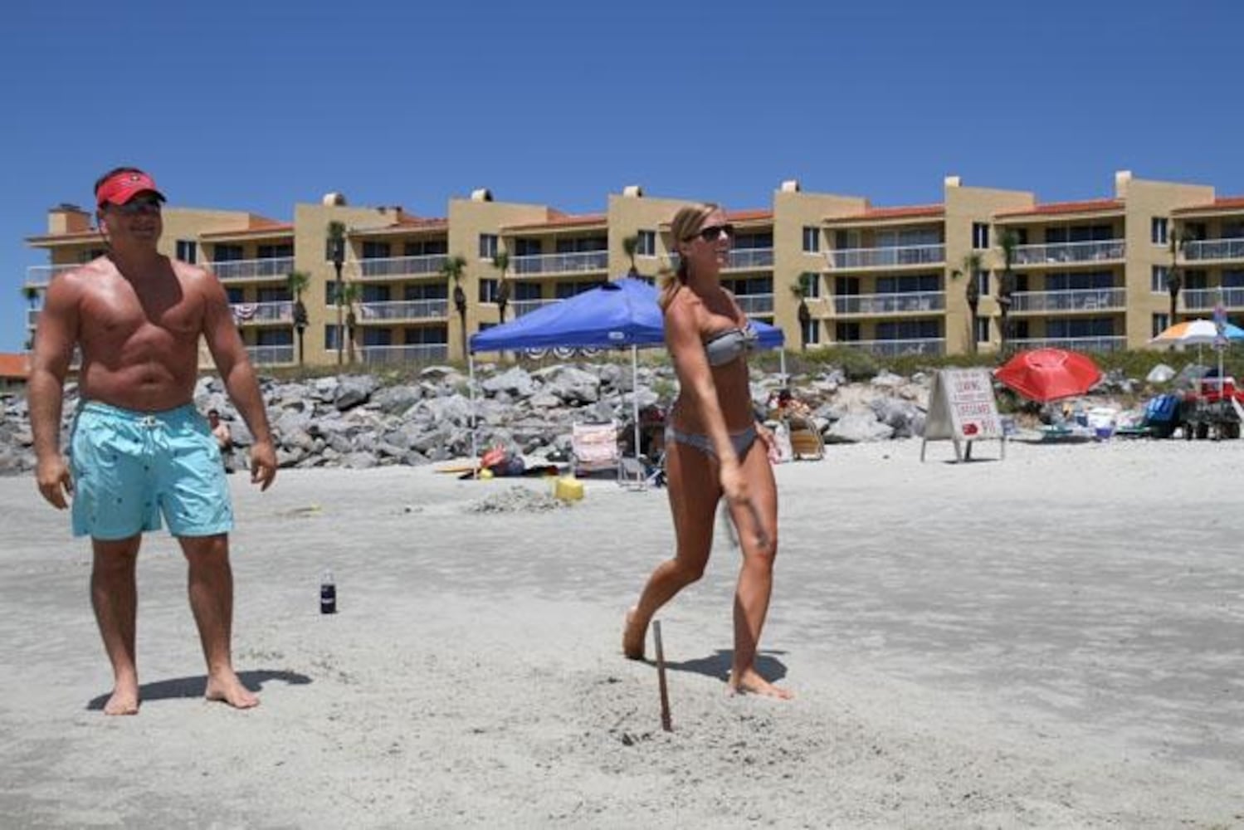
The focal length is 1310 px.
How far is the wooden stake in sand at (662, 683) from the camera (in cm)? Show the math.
Edge pixels: (655, 621), (667, 732)
Physical size ≈ 37.0 cm
Apparent size = √((667 - 655)² + (732 - 621)²) = 112 px
Distance from the camera = focal length × physical size / apparent size = 1310 × 37.0 / 112 = 432.8 cm
